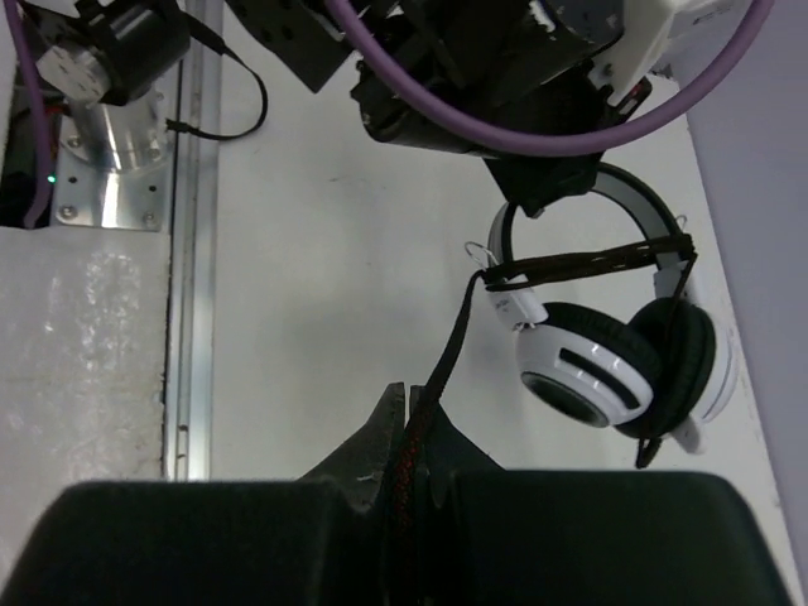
> is the white earcup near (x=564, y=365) too far away for the fingertips if they can only reach 20 inches? Reply YES or NO.
NO
> In this photo, is the gripper on the left or the right side of the headphones?
left
